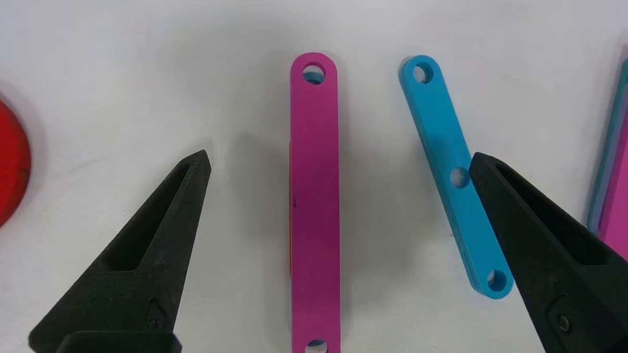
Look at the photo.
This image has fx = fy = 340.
measured distance pixel <411, 274> to the pink bar @ <315, 201>:
2.3 in
lens-to-red curve @ <6, 165> distance:
4.9 in
the blue bar @ <445, 144> to the red curve @ <6, 165> straight line:
7.0 in
range to pixel <411, 274>:
6.0 in
the pink bar @ <315, 201> camera distance:
5.4 in
